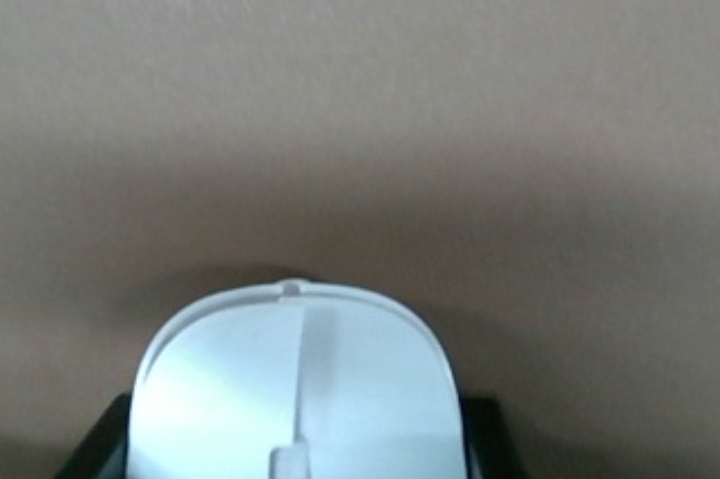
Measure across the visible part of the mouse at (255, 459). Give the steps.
Real span ≈ 5.0 cm
Edge pixels: (128, 459), (463, 459)
Span in the image = 463 − 128 = 335 px
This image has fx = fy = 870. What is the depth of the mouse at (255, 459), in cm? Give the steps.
Depth = focal length × real span / span in the image = 870 × 5.0 / 335 = 13.0 cm
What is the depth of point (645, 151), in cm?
15.6
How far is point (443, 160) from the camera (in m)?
0.155
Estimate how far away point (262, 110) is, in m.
0.153
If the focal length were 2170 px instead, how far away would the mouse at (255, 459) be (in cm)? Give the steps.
Depth = focal length × real span / span in the image = 2170 × 5.0 / 335 = 32.4 cm
